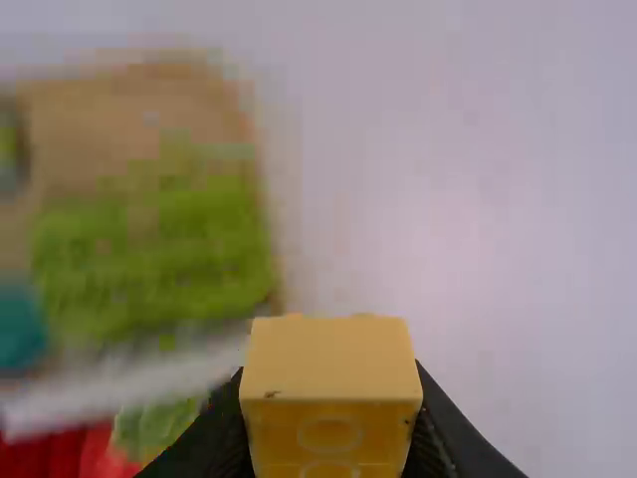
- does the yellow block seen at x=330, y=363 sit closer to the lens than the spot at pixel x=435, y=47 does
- Yes
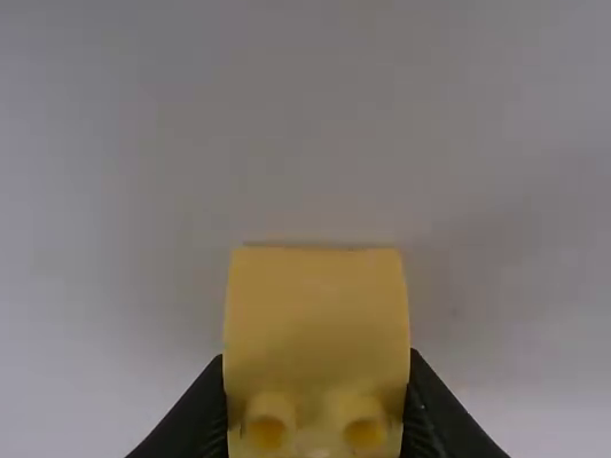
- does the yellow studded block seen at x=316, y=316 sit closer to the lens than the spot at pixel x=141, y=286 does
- Yes
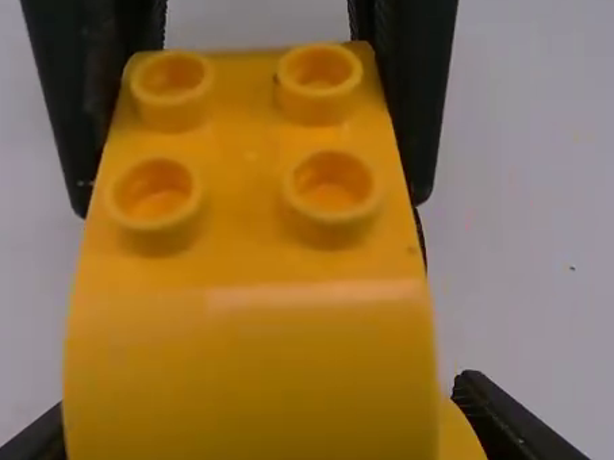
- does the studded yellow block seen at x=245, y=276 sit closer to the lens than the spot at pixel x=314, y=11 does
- Yes
